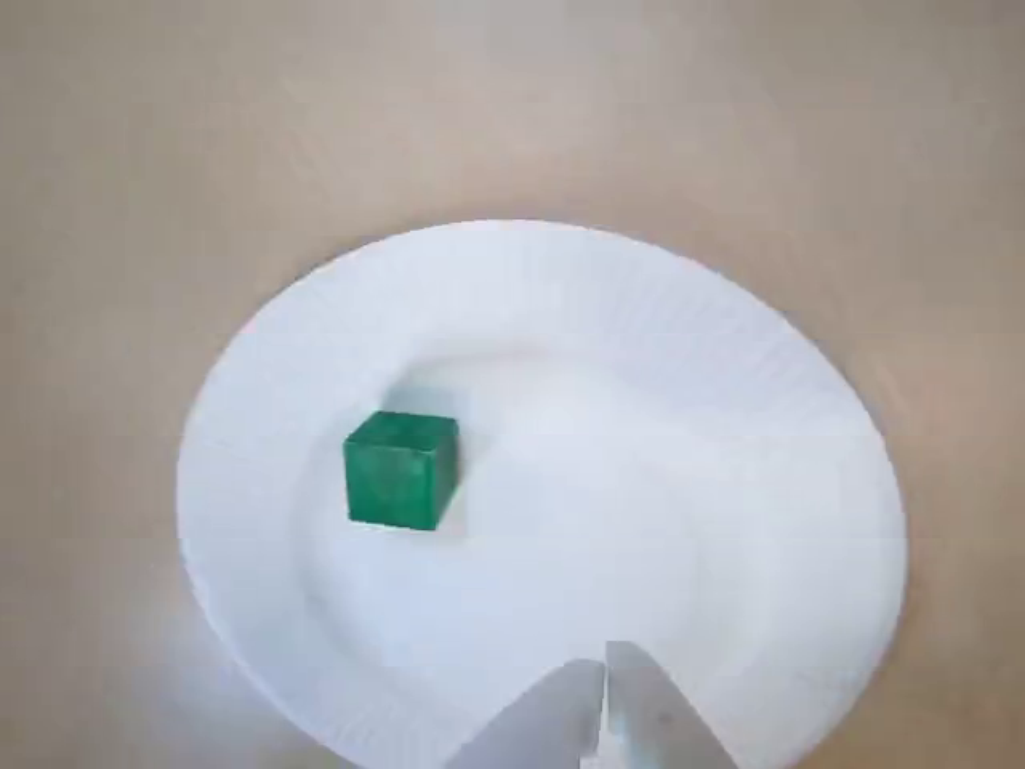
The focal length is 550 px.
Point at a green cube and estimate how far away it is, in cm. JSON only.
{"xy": [401, 468], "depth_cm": 12.2}
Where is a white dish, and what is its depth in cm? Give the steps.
Location: (705, 417)
Opposite edges: (176, 495), (900, 495)
Size in the image = 900 - 176 = 724 px
True size: about 18.6 cm
Distance = focal length * true size / size in the image = 550 * 18.6 / 724 = 14.1 cm
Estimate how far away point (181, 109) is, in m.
0.122
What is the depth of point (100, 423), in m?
0.157
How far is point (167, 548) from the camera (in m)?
0.174
